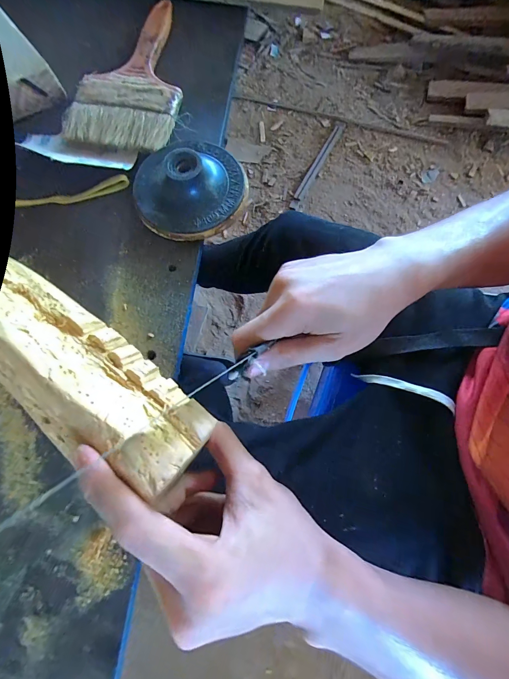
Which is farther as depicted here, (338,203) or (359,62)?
(359,62)

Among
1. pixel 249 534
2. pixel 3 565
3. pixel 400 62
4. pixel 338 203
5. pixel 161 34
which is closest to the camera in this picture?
pixel 249 534

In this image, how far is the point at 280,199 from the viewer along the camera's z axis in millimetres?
1126

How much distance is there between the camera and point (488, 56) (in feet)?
3.567

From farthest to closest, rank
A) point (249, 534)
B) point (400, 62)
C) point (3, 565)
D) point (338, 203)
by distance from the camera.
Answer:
point (400, 62) > point (338, 203) > point (3, 565) > point (249, 534)

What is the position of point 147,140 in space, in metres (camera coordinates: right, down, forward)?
(-0.089, -0.167, 0.259)

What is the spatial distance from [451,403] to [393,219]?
0.931 metres

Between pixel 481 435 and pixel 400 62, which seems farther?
pixel 400 62

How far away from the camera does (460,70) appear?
1138 mm

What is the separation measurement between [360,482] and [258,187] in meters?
1.092

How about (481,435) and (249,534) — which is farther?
(481,435)

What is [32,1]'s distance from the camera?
34.2 centimetres

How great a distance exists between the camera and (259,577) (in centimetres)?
16.0

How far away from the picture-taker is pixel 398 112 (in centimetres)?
121.1

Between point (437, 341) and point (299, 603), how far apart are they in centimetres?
32.0

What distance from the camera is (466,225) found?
0.257m

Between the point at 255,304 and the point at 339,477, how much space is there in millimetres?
728

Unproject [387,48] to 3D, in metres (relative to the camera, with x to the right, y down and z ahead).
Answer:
(0.565, -1.239, 1.259)

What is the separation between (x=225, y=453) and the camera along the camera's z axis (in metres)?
0.193

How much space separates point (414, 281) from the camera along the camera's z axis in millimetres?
223

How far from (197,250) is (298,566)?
21.7 centimetres

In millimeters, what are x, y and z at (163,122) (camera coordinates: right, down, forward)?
(-77, -185, 262)

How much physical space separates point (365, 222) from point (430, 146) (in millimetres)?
434
